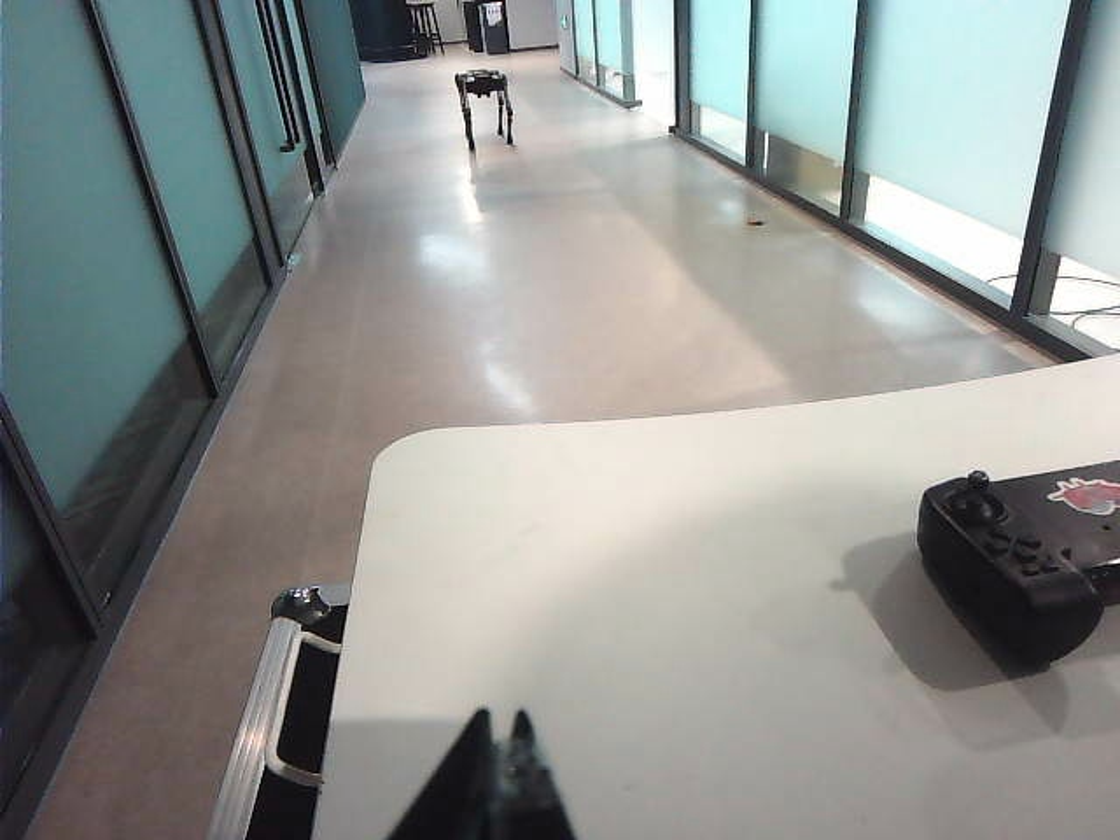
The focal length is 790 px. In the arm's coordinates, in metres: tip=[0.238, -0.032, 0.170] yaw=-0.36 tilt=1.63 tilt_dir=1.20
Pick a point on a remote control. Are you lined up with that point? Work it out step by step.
Remote control: pixel (1021, 552)
Where the gripper would land if it went straight down: below the image
Gap right in the image ≈ 0.206 m
Gap up in the image ≈ 0.260 m
Image right, in the arm's axes = (cos(yaw), sin(yaw)) = (cos(-0.36), sin(-0.36)) = (0.936, -0.352)
Image up, in the arm's axes = (-sin(yaw), cos(yaw)) = (0.352, 0.936)
Move = gap right × image right + gap up × image up = 0.206 × (0.936, -0.352) + 0.260 × (0.352, 0.936) = (0.284, 0.171) m
New position = tip + move = (0.238, -0.032) + (0.284, 0.171) = (0.522, 0.139) m
Length of the move = √(0.284² + 0.171²) = 0.332 m
Lined up (within 0.02 m)? 0.332 ≥ 0.02, so no
